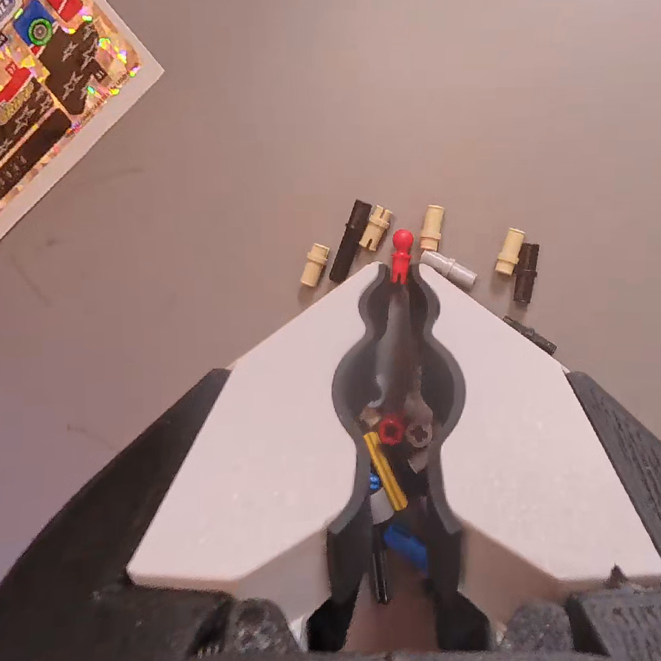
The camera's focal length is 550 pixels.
depth to the spot at column 201, row 172	170 millimetres.
closer to camera (the spot at column 218, row 616 vs the spot at column 411, row 344)	The spot at column 218, row 616.
3D dist the spot at column 201, row 172 to the spot at column 444, row 265	79 millimetres.
the spot at column 502, row 446 camera depth	79 millimetres.
z offset the spot at column 9, row 252 from the spot at column 514, row 215	45 millimetres.
camera depth of the spot at column 444, row 265	146 millimetres.
